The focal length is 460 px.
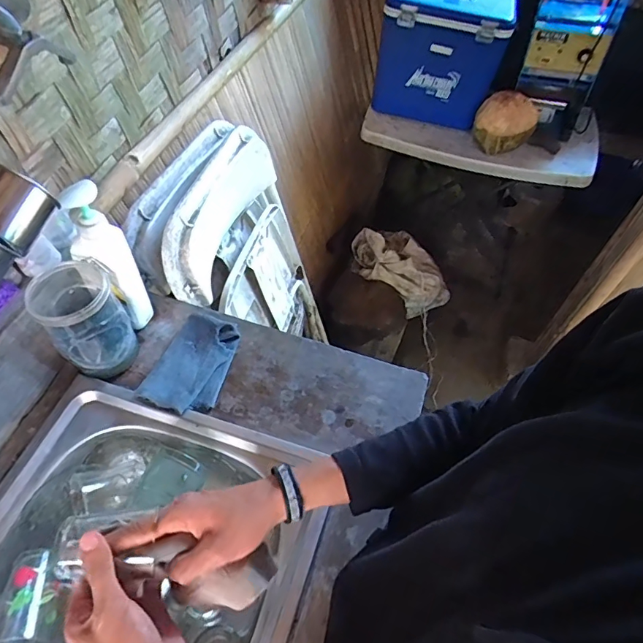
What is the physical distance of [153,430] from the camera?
2.089ft

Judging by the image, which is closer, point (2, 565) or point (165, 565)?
point (165, 565)

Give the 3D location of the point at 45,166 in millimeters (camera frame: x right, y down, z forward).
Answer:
(-409, -230, 685)

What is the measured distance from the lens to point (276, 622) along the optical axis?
50.3 centimetres

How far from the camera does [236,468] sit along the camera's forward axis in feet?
2.03

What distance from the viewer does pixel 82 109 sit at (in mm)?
733

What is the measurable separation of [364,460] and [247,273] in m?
0.59

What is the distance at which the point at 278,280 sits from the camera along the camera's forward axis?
1.07 meters

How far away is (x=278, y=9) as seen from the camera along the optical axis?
119.1cm

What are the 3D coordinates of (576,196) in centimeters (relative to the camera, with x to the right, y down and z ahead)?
(113.6, -55.9, 206.1)

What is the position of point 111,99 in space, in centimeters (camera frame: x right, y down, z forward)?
(-35.6, -37.7, 78.2)

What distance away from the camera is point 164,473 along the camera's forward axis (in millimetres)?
571

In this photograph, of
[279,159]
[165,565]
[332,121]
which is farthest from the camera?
[332,121]

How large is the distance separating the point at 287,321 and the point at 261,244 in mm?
220

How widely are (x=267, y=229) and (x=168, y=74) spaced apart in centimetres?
35.5

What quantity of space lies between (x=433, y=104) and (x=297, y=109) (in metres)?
0.47

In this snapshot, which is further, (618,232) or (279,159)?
(279,159)

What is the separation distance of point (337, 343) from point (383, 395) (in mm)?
836

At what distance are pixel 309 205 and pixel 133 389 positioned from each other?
1.00 metres

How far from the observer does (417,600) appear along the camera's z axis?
283 millimetres

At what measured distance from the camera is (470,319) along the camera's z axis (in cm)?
183.5

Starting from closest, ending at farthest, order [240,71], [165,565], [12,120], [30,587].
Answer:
1. [165,565]
2. [30,587]
3. [12,120]
4. [240,71]

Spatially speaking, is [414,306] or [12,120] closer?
[12,120]
